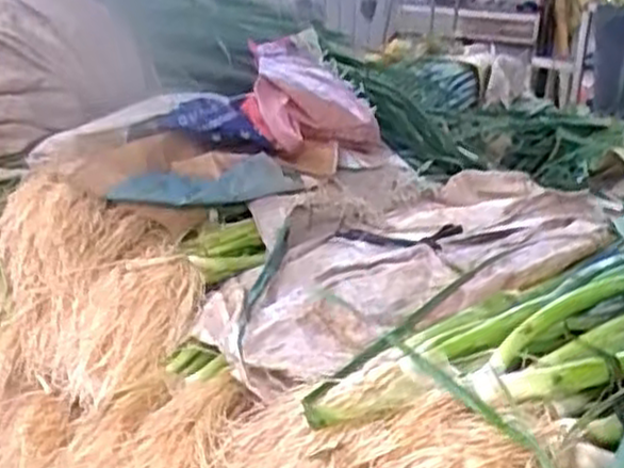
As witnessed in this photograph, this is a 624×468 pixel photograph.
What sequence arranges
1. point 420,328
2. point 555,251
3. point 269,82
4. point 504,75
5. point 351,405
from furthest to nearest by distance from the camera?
point 504,75, point 269,82, point 555,251, point 420,328, point 351,405

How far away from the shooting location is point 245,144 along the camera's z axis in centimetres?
89.1

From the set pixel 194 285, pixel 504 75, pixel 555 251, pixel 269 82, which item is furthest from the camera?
pixel 504 75

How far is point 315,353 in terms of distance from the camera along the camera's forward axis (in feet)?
2.084

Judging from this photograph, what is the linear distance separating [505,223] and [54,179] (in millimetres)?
461

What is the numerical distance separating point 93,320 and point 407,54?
1134 millimetres

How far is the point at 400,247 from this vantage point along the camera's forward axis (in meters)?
0.796

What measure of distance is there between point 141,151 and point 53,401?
0.889ft

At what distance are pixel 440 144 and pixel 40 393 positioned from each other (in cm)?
69.5

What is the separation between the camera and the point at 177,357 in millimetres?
693

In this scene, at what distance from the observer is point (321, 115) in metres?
0.947

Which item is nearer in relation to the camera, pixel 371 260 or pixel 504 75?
pixel 371 260

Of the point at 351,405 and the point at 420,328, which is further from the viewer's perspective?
the point at 420,328

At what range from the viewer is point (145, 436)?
0.589 meters

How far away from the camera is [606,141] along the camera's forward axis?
1.656 metres

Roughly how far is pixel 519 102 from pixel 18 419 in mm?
1295

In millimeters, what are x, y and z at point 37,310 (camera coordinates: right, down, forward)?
(-257, 72, 772)

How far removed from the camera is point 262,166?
89.0 cm

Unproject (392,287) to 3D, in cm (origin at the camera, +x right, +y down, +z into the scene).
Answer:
(7.1, 4.7, 72.7)

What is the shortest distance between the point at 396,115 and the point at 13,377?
0.628 meters

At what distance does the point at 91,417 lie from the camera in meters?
0.668

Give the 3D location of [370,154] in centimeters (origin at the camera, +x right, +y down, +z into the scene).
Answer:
(7.4, -10.2, 104.7)

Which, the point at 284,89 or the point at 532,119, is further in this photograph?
the point at 532,119
